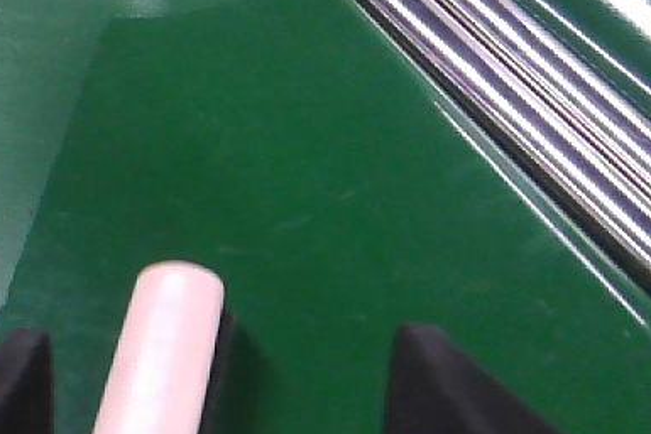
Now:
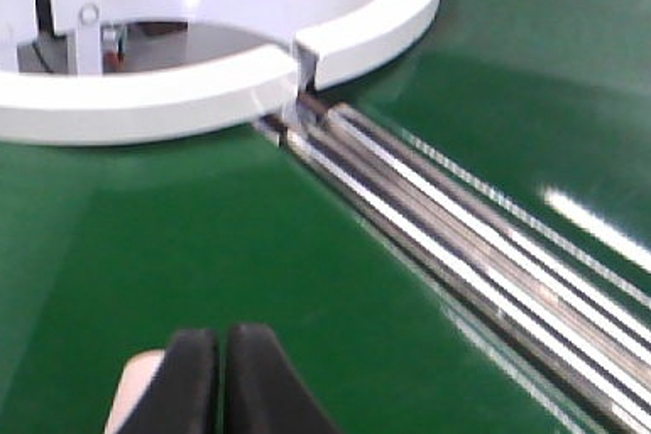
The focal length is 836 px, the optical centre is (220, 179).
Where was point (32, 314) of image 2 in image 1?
[37, 184]
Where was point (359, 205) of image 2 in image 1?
[414, 44]
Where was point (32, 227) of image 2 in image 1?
[34, 73]
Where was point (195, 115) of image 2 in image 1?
out of view
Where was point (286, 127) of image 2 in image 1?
out of view
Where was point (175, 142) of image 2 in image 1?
out of view
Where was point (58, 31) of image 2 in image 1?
out of view
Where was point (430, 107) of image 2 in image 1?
out of view
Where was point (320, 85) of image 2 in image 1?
out of view
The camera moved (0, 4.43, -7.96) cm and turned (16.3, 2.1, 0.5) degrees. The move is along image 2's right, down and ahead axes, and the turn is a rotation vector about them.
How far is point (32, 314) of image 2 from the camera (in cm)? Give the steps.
Match in image 1: (37, 184)
Lens distortion: small
Without the rotation = (37, 184) rotated by (-16.3, -2.1, -0.5) degrees = (-3, 432)
Disparity in y = 432 - 314 = 118 px
Pixels from centre = 432 - 179 = 253 px
Depth = (focal length * move down - pixels from centre * move ahead) / disparity = (836 * 4.43 - 253 * (-7.96)) / 118 = (3703.48 - (-2013.88)) / 118 = 5717.36 / 118 = 48.5 cm
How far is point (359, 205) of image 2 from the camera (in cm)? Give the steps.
Match in image 1: (414, 44)
Lens distortion: small
Without the rotation = (414, 44) rotated by (-16.3, -2.1, -0.5) degrees = (381, 282)
Disparity in y = 282 - 205 = 77 px
Pixels from centre = 282 - 179 = 103 px
Depth = (focal length * move down - pixels from centre * move ahead) / disparity = (836 * 4.43 - 103 * (-7.96)) / 77 = (3703.48 - (-819.88)) / 77 = 4523.36 / 77 = 58.7 cm
